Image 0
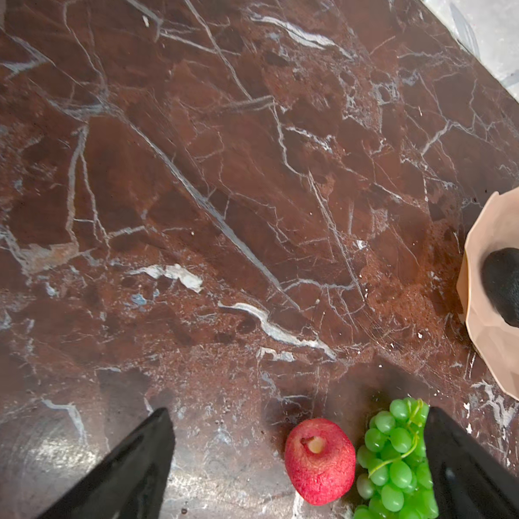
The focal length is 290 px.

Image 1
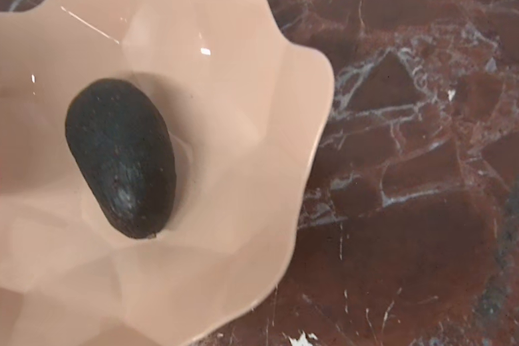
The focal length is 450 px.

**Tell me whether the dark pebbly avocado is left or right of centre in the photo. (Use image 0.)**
Right

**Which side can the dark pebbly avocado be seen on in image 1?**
Left

